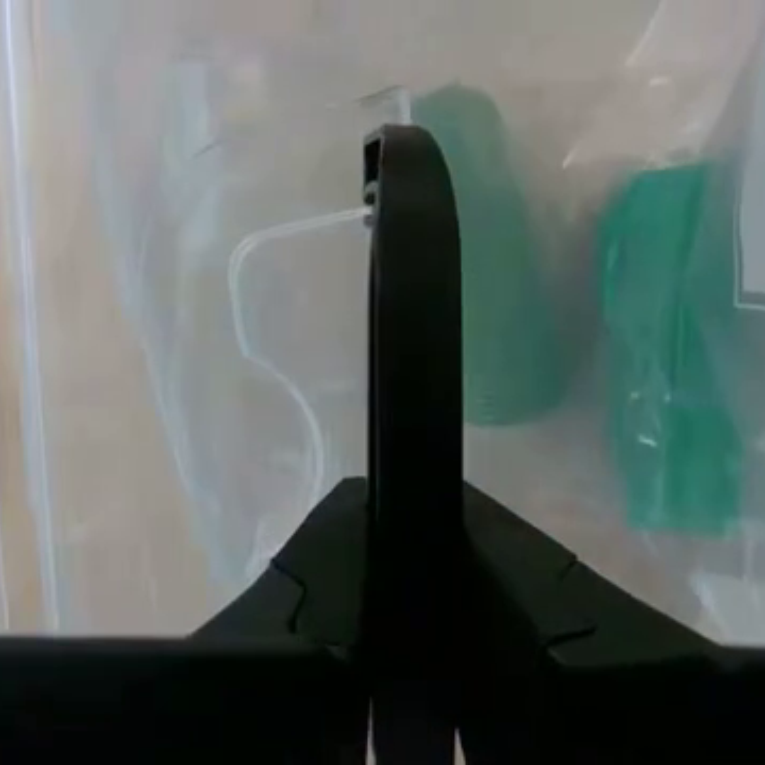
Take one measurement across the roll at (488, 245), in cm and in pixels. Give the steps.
Actual size ≈ 12.7 cm
Endpoints: (460, 86), (521, 422)
Apparent size = sqrt((521 - 460)^2 + (422 - 86)^2) = 341 px
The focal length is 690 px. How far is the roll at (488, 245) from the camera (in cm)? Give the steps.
Depth = focal length * actual size / apparent size = 690 * 12.7 / 341 = 25.7 cm
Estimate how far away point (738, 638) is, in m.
0.257
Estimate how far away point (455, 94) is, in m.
0.251
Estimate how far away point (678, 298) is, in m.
0.242
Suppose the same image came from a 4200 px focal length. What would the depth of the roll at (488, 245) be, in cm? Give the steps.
Depth = focal length * actual size / apparent size = 4200 * 12.7 / 341 = 156.4 cm
